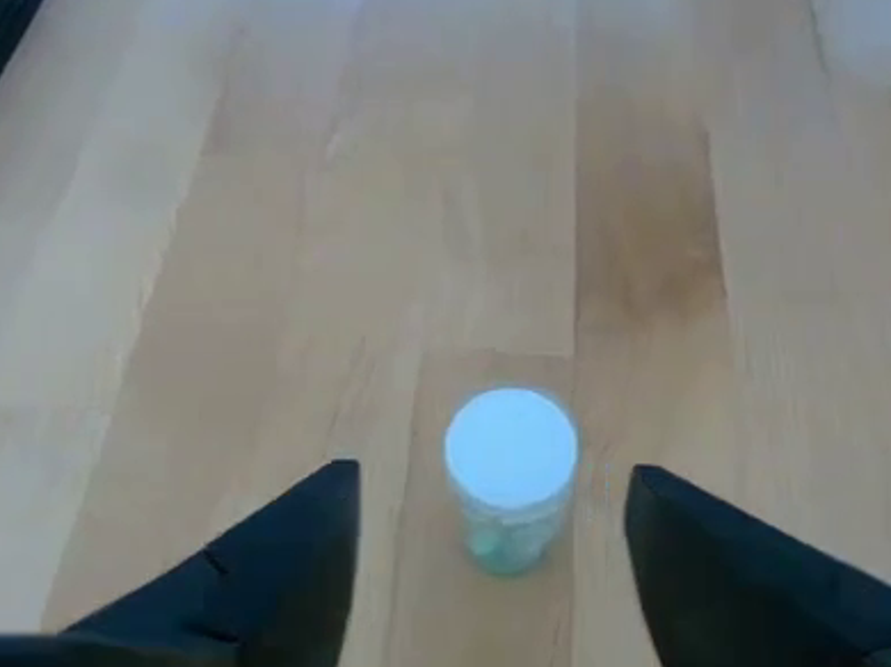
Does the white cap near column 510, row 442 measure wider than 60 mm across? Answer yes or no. No
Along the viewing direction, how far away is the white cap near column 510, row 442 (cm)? Roughly 15.0 cm from the viewpoint.
